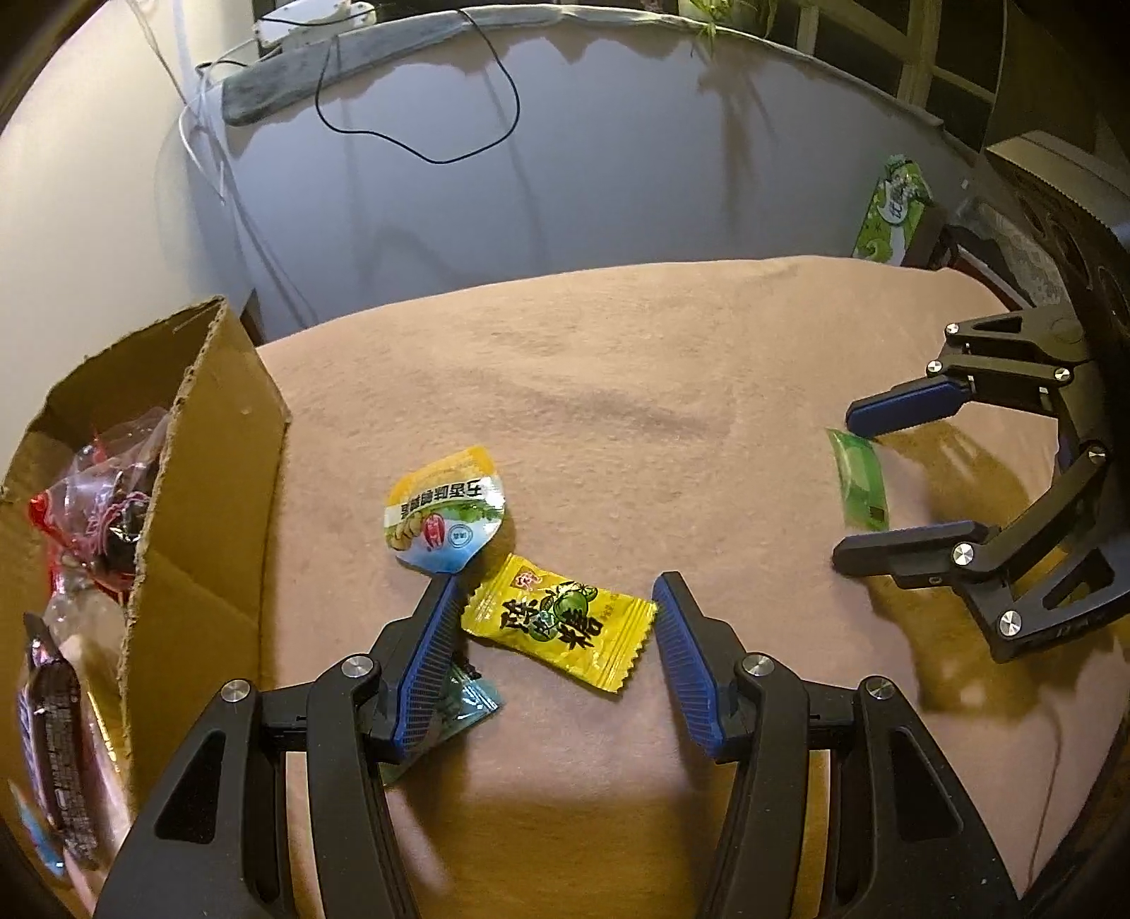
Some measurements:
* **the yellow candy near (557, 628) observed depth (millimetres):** 112
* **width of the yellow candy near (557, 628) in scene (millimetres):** 25
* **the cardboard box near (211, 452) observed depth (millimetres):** 99
